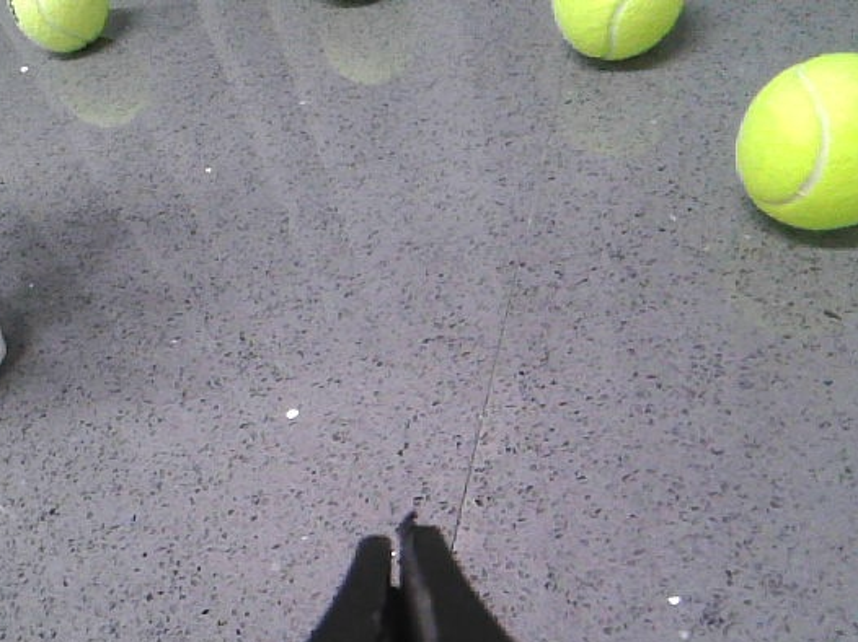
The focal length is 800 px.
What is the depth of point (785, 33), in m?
0.427
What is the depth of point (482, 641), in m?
0.084
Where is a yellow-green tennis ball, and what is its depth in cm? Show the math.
Position in the image: (824, 142)
Edges: (824, 56), (824, 228)
Span in the image = 228 - 56 = 172 px
True span ≈ 6.4 cm
Distance = focal length · true span / span in the image = 800 · 6.4 / 172 = 29.8 cm
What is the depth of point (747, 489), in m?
0.263
